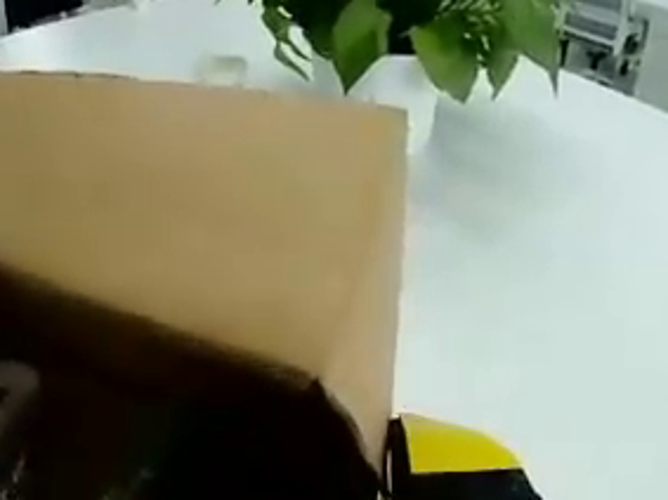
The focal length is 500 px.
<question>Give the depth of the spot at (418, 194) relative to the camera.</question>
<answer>0.493 m, roughly.</answer>
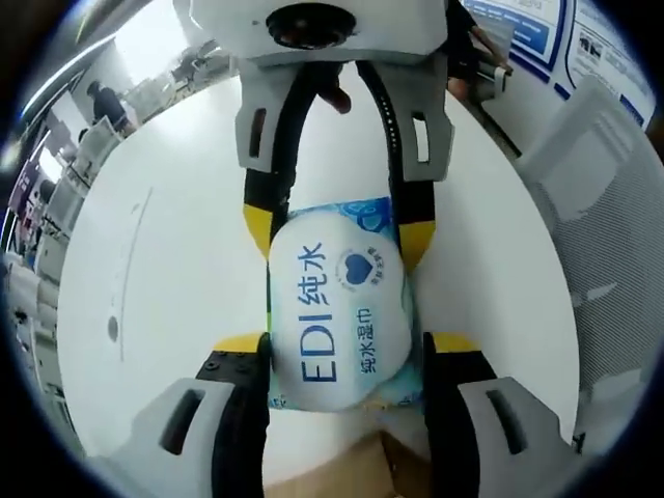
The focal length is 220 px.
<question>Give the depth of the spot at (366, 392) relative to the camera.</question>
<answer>0.089 m, roughly.</answer>
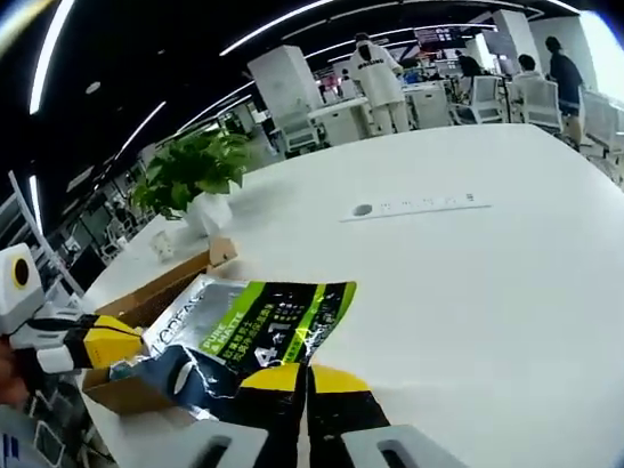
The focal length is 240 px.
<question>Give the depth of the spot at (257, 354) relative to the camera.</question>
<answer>0.125 m, roughly.</answer>
